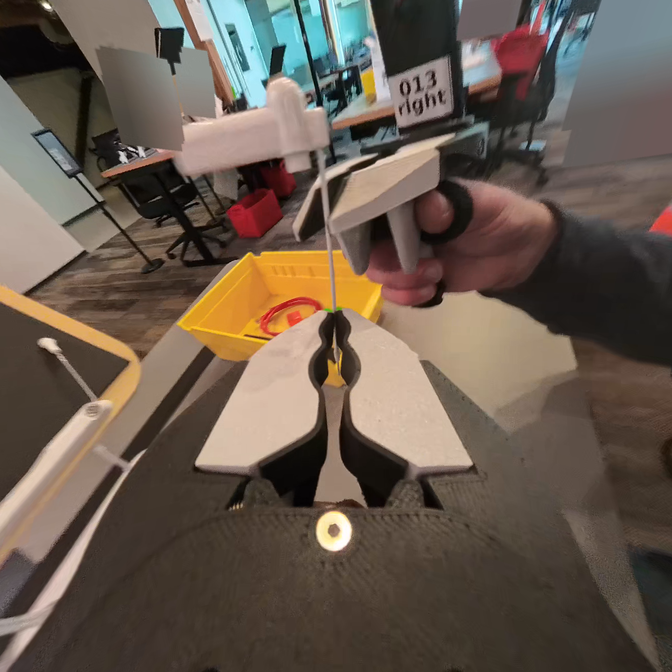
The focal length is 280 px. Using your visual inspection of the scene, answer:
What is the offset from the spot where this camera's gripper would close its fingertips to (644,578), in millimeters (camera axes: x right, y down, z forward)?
(283, 233, 116)

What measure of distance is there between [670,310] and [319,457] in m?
0.297

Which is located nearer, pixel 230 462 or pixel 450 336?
pixel 230 462

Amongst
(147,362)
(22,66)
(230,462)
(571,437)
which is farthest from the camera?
(22,66)

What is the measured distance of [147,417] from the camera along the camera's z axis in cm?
48.9

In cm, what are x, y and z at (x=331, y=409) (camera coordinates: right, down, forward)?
(-0.6, 10.4, 39.8)

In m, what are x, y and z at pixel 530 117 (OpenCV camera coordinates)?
(1.197, -1.344, 1.733)

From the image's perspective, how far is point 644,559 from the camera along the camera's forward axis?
0.274 metres

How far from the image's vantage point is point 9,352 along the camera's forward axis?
26.7 centimetres

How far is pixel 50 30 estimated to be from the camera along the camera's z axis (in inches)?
186.55

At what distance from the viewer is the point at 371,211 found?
11.1cm

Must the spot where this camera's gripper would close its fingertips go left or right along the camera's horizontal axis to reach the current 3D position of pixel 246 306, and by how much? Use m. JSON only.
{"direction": "left", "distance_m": 0.184}

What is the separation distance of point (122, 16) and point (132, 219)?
3.394m

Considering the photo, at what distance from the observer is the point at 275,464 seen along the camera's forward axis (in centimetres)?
6.4

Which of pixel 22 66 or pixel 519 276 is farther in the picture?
pixel 22 66

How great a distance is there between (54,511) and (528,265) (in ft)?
2.189

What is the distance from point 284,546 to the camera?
0.047m

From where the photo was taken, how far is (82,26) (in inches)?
191.43

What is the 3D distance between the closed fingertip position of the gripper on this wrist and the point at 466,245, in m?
0.115

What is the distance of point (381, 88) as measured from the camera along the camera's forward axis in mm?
1407

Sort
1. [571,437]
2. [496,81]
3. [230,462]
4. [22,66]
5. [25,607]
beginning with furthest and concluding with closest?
[22,66] > [496,81] > [25,607] > [571,437] > [230,462]

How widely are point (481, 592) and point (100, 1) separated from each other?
26.665ft

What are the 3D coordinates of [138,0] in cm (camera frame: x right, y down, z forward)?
(-315.5, -534.7, 449.4)

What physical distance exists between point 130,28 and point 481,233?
777.1cm

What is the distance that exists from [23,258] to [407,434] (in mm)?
5042

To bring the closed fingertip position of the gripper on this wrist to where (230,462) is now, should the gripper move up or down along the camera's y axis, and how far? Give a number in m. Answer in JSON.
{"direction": "down", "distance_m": 0.039}

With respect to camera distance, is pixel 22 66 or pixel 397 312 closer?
pixel 397 312
